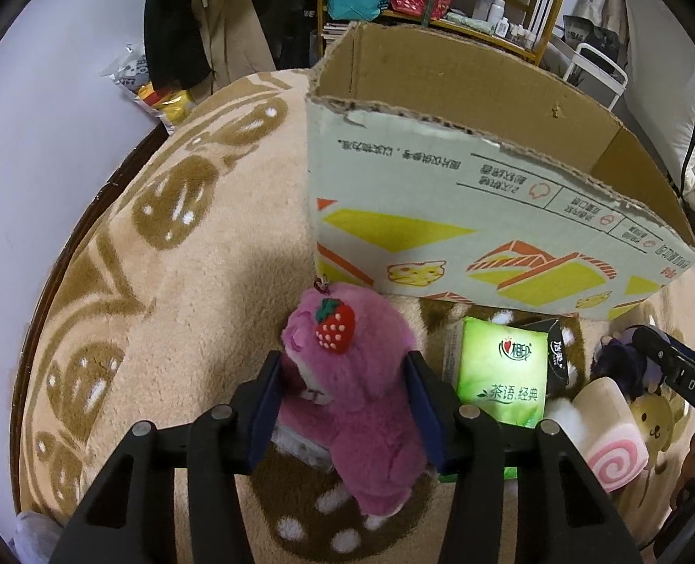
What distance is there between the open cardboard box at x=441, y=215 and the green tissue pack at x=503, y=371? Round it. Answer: 0.07 m
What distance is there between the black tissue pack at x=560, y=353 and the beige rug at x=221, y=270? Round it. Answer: 0.23 m
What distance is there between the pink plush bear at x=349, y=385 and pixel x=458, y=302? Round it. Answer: 0.10 m
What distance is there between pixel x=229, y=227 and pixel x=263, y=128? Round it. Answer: 0.12 m
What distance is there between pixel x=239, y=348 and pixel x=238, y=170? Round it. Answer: 0.15 m
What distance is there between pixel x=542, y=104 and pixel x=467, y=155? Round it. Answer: 0.18 m
